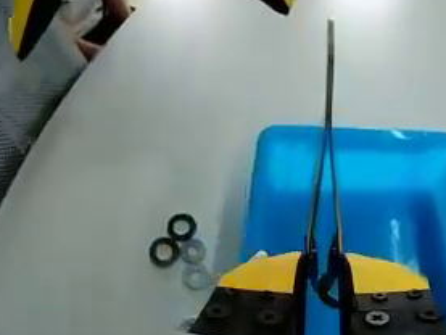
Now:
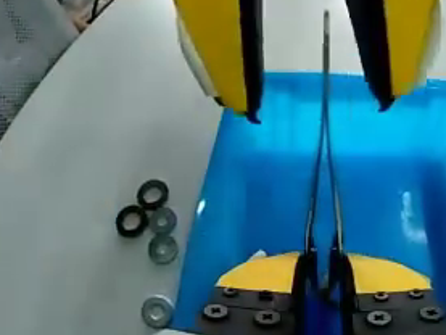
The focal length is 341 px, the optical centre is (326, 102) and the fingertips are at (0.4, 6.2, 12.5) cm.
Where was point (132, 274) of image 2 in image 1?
[165, 300]
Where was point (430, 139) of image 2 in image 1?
[420, 176]
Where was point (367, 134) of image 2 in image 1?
[365, 172]
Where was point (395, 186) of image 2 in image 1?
[389, 215]
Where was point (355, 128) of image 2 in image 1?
[354, 166]
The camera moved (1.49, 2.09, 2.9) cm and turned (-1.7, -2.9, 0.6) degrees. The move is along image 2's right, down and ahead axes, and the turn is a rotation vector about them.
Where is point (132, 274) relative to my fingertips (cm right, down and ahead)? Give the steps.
In image 1: (165, 300)
Lens distortion: too large to triangulate
Depth by eye ~ 12.8 cm
Right of the camera ~ -9.3 cm
Down from the camera ~ 8.2 cm
Offset = (right, down, depth) - fingertips = (-9.3, 8.2, 12.8) - (0.4, 6.2, 12.5) = (-9.7, 2.0, 0.3) cm
Would closing now pinch that exact spot? no
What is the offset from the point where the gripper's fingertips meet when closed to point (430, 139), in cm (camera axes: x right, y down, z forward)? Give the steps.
In image 1: (420, 176)
Lens distortion: too large to triangulate
Depth by eye ~ 17.8 cm
Right of the camera ~ 5.6 cm
Down from the camera ~ 2.0 cm
Offset = (right, down, depth) - fingertips = (5.6, 2.0, 17.8) - (0.4, 6.2, 12.5) = (5.2, -4.2, 5.3) cm
Would closing now pinch that exact spot? no
